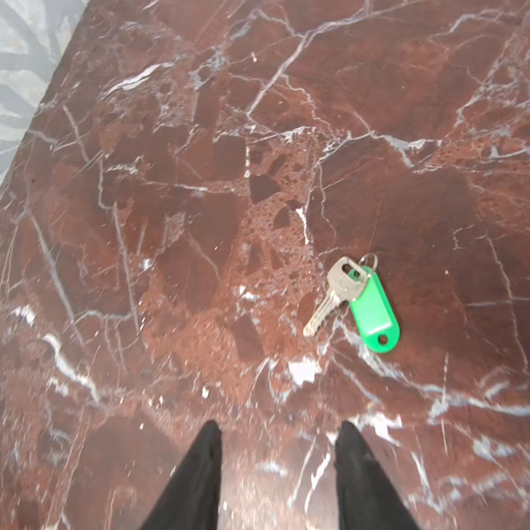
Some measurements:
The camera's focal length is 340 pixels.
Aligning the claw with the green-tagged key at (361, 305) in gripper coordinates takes 5 centimeters to the right and 3 centimeters down.
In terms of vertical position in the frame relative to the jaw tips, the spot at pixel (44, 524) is further down.
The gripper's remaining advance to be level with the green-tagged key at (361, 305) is 10 centimeters.
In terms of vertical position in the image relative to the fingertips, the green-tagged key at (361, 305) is further up.
